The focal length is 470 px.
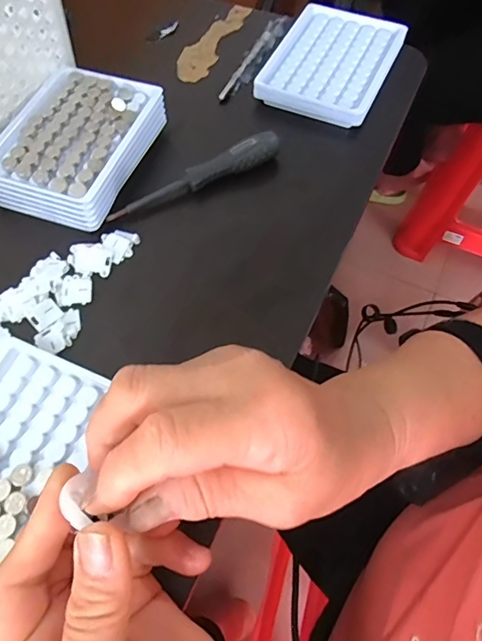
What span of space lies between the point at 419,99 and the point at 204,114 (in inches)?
25.86

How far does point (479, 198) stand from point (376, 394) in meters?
1.332

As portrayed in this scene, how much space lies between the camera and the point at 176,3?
1.604 feet

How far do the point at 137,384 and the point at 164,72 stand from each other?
1.190ft

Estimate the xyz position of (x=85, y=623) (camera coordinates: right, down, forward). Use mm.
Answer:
(-56, 108, 170)

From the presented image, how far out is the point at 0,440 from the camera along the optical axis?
26.9 cm

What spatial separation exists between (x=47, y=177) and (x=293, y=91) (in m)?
0.214

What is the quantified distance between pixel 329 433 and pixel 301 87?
0.325m

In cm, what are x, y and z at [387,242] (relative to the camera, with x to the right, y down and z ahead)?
(38.8, -20.9, 125.5)

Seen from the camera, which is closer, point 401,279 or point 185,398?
point 185,398

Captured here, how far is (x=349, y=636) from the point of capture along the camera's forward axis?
310 mm

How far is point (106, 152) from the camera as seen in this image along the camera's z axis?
13.41 inches

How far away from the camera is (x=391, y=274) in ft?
4.123

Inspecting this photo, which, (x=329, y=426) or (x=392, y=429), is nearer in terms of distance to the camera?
(x=329, y=426)

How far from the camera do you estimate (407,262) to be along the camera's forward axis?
1253 millimetres

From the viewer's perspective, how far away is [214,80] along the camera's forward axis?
0.429 metres

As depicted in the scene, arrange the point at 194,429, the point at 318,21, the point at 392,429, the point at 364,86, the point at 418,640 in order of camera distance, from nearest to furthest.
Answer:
the point at 194,429 → the point at 392,429 → the point at 418,640 → the point at 364,86 → the point at 318,21

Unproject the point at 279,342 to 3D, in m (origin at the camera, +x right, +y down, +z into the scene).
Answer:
(0.026, 0.015, 0.321)

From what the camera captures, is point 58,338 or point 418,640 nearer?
point 418,640

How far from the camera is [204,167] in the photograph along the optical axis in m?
0.357

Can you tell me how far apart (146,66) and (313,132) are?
7.01 inches

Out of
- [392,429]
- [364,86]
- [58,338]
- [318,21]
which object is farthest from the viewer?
[318,21]

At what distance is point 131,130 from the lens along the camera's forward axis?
360 mm
